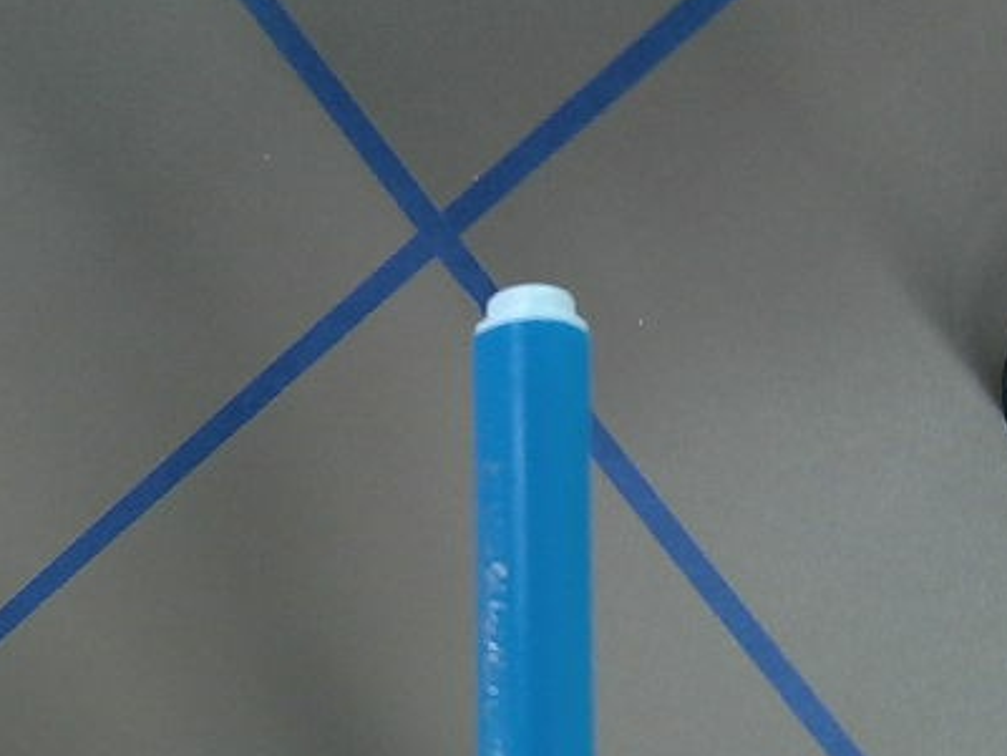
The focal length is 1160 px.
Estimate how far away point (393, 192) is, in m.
0.399
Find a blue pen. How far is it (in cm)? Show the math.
Location: (529, 354)
Endpoints: (478, 723), (591, 721)
Span in the image = sqrt((591 - 478)^2 + (723 - 721)^2) = 113 px
Actual span: about 1.4 cm
Depth = focal length * actual span / span in the image = 1160 * 1.4 / 113 = 14.4 cm
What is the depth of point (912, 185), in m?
0.350
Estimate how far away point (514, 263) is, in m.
0.393
